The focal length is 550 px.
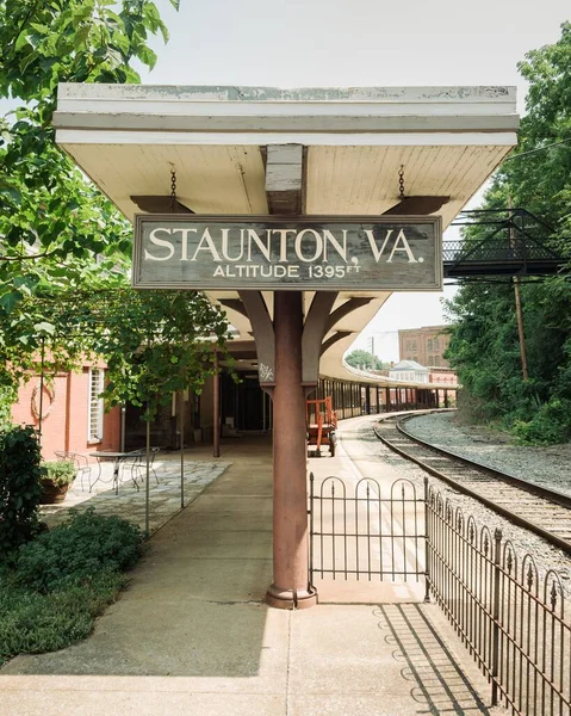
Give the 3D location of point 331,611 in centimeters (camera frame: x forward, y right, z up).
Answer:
(475, 40, -218)

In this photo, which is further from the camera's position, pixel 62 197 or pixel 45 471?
pixel 45 471

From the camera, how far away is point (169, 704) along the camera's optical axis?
10.8ft

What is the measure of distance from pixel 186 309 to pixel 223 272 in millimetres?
3688

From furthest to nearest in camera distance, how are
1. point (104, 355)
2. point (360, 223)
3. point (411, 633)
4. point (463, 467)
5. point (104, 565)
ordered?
point (463, 467) → point (104, 355) → point (104, 565) → point (411, 633) → point (360, 223)

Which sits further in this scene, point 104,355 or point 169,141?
point 104,355

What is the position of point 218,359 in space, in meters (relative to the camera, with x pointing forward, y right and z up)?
(17.00, -2.06, -0.06)

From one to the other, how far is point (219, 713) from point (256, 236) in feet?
9.33

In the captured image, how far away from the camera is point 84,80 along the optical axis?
510 centimetres

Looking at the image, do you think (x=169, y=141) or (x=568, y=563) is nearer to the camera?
(x=169, y=141)

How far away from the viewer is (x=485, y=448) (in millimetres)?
19891

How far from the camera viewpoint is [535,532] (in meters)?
7.53

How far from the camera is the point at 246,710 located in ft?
10.6

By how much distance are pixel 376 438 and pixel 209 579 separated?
20.3 meters

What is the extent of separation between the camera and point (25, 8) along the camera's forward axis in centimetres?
495

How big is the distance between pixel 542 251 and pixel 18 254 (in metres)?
21.8

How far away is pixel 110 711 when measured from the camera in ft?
10.6

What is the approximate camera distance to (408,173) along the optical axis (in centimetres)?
407

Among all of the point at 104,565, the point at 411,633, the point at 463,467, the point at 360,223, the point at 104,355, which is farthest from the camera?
the point at 463,467

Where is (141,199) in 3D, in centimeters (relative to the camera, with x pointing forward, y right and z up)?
(464, -121, 133)

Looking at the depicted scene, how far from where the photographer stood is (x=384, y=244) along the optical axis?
11.5ft

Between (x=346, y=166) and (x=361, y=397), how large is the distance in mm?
55172

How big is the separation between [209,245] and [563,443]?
18959 mm
